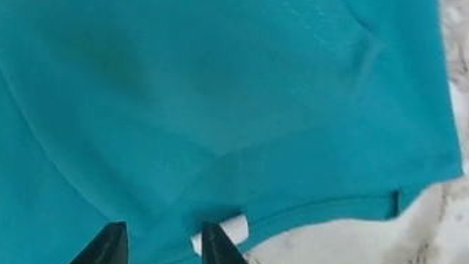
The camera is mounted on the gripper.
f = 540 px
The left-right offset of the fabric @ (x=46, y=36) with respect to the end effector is 0.040 metres to the left.
